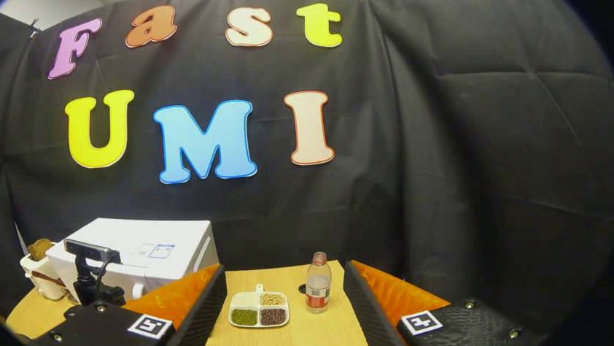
**The microwave at [146, 252] is it farther from camera than the surface at [346, 309]?**
no

**Is the surface at [315, 170] nearer than 500 millimeters to the camera or not?**
no

**When you look at this photo, can you tell me which of the two, the surface at [371, 224] or the surface at [132, 112], is positioned farther away from the camera that took it?**
The surface at [371, 224] is further.

**quick q: the surface at [167, 237] farther from cam than the surface at [404, 242]?**
no

**Estimate the distance from the camera to the surface at [426, 68]. A rough figure will do.**
It's 636 millimeters away.

**What is the Euclidean distance between the surface at [371, 224] and the microwave at [146, 252]? A rough figure will do.**
Roughly 791 millimeters.

